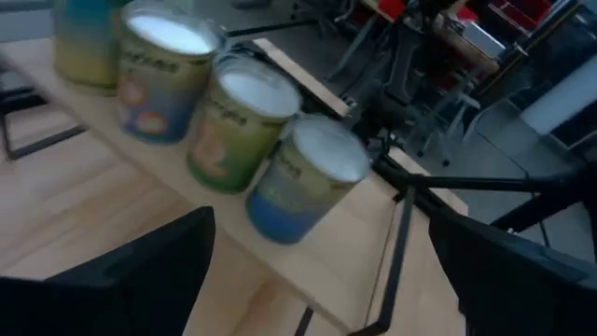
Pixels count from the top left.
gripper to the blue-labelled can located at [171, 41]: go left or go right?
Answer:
I'm going with left.
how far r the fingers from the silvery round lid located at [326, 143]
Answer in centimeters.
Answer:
approx 12.5 centimeters
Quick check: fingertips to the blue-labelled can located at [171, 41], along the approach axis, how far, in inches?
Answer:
Something like 5.4 inches.
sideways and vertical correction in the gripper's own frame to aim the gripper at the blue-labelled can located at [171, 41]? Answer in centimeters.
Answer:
Move 10.3 centimeters left and 6.9 centimeters up.
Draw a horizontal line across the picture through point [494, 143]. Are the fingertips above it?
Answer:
No.
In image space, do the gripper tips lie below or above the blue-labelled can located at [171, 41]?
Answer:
In the photo, the gripper tips are below the blue-labelled can located at [171, 41].
